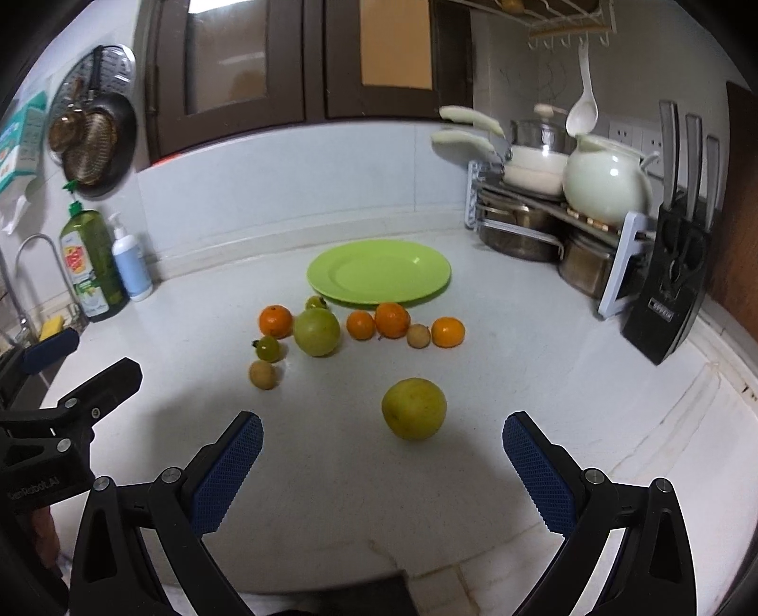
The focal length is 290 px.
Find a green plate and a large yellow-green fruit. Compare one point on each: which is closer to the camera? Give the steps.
Green plate: at (367, 270), depth ≈ 45.9 cm
Large yellow-green fruit: at (414, 407), depth ≈ 20.1 cm
Compare the depths: 20.1 < 45.9
Closer: large yellow-green fruit
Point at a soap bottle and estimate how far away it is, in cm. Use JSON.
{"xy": [135, 276], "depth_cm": 40.2}
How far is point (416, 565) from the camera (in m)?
0.140
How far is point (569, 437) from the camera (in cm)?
20.9
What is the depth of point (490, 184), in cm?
50.4
